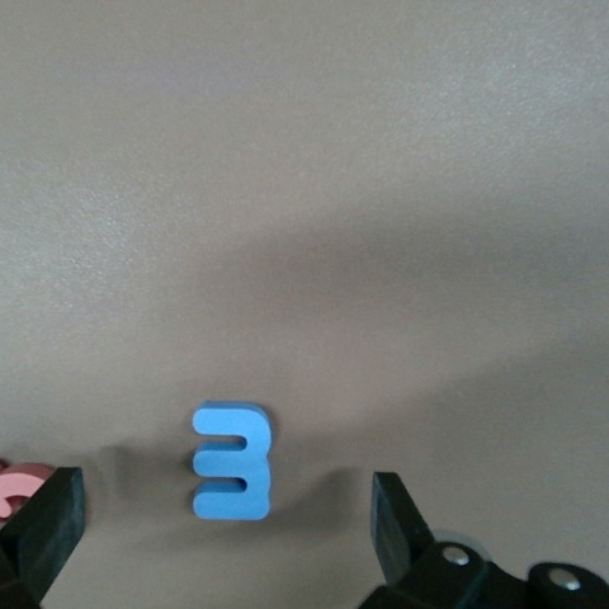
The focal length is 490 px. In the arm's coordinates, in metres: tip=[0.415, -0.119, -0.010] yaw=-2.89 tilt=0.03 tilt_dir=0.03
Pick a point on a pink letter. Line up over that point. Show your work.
Pink letter: pixel (6, 489)
Where the gripper would land: (228, 495)
Offset right in the picture ≈ -0.070 m
Offset up in the picture ≈ 0.008 m
Picture right, in the arm's axes = (cos(yaw), sin(yaw)) = (cos(-2.89), sin(-2.89)) = (-0.969, -0.249)
Picture up, in the arm's axes = (-sin(yaw), cos(yaw)) = (0.249, -0.969)
Move = offset right · picture right + offset up · picture up = -0.070 · (-0.969, -0.249) + 0.008 · (0.249, -0.969) = (0.070, 0.010) m
Goal = tip + move = (0.415, -0.119) + (0.070, 0.010) = (0.485, -0.109) m
Length of the move = √(0.070² + 0.010²) = 0.071 m
Lined up already (within 0.02 m)? 0.071 ≥ 0.02, so no
